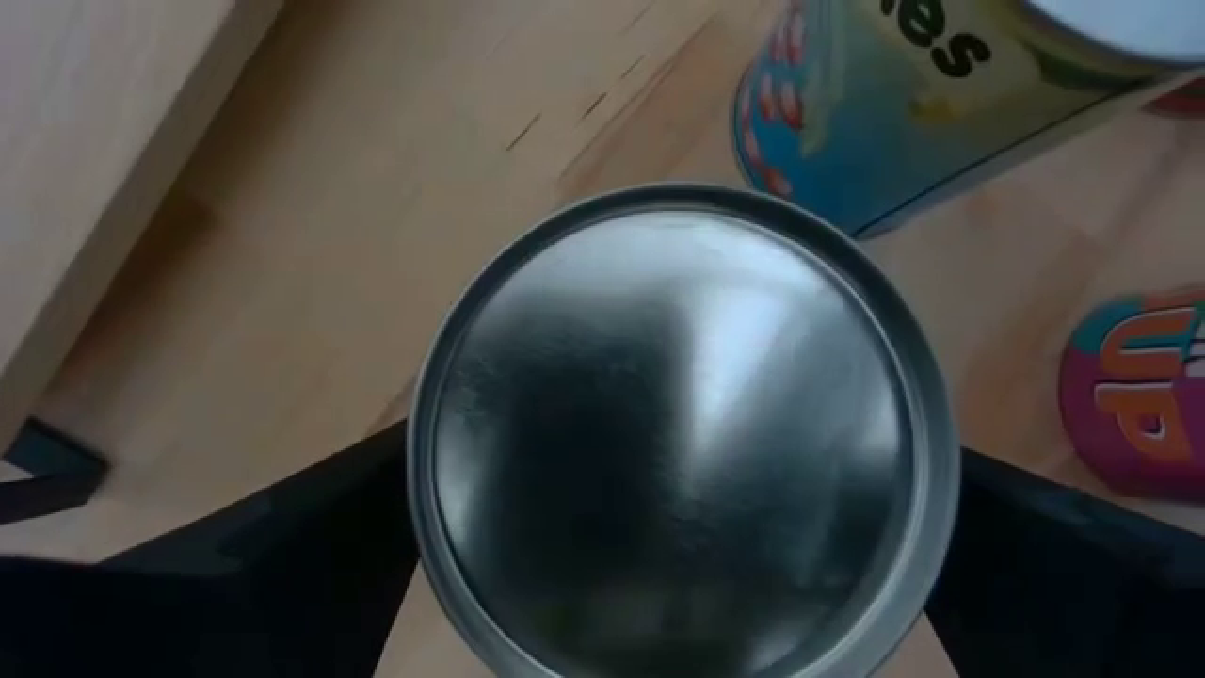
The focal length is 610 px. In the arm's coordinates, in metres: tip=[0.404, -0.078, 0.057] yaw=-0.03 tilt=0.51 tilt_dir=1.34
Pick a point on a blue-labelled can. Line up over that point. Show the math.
Blue-labelled can: at (885, 104)
Spot straight below the gripper: (663, 450)
Offset right in the picture: about 0.043 m
Offset up in the picture: about 0.064 m
Picture right, in the arm's axes = (cos(yaw), sin(yaw)) = (cos(-0.03), sin(-0.03)) = (1.000, -0.030)
Picture up, in the arm's axes = (-sin(yaw), cos(yaw)) = (0.030, 1.000)
Move = offset right * picture right + offset up * picture up = 0.043 * (1.000, -0.030) + 0.064 * (0.030, 1.000) = (0.045, 0.063) m
New position = tip + move = (0.404, -0.078) + (0.045, 0.063) = (0.449, -0.015) m
Length of the move = sqrt(0.045^2 + 0.063^2) = 0.077 m
Already lined up (within 0.02 m)? 0.077 >= 0.02, so no
